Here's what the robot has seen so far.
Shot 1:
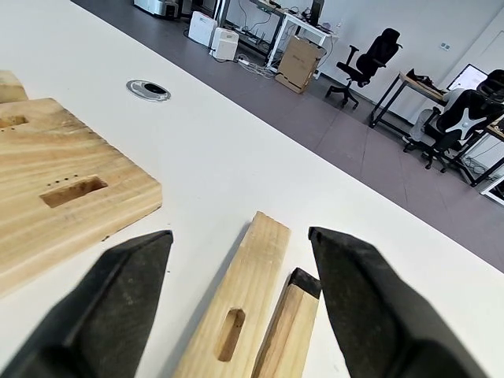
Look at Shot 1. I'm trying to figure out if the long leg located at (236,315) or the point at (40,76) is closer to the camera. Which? the long leg located at (236,315)
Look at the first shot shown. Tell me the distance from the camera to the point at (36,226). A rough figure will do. about 132 mm
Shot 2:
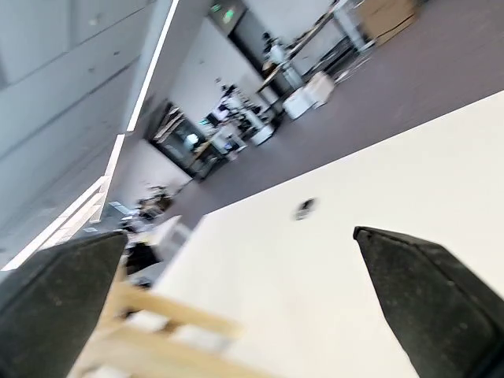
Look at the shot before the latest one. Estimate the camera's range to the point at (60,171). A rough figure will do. about 162 mm
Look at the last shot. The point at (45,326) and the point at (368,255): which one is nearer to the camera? the point at (45,326)
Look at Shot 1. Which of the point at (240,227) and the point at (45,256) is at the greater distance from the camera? the point at (240,227)
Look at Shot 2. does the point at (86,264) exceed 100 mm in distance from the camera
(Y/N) N
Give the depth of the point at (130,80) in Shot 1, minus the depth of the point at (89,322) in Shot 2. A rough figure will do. 254 mm
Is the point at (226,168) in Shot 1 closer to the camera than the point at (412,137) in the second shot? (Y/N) Y
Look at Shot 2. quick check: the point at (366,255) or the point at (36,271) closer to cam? the point at (36,271)
